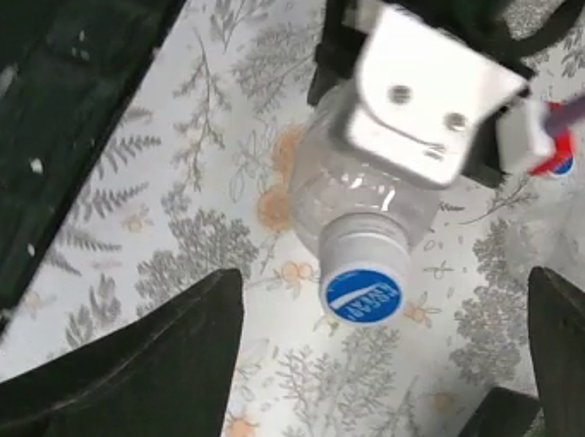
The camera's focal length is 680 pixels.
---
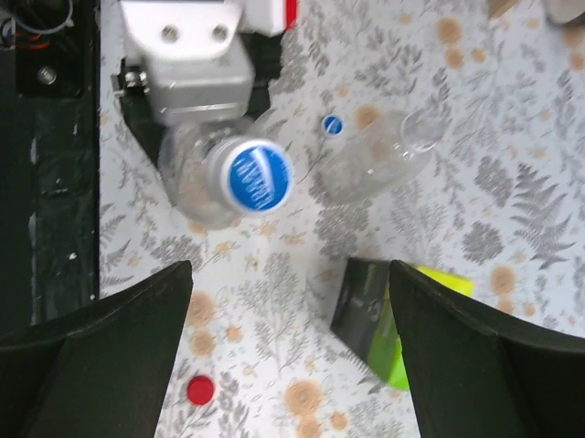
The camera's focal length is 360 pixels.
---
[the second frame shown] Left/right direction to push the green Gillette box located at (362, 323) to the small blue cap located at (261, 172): left.
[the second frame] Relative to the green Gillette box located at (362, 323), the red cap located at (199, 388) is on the left in the image.
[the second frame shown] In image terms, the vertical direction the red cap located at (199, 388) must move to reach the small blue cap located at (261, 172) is up.
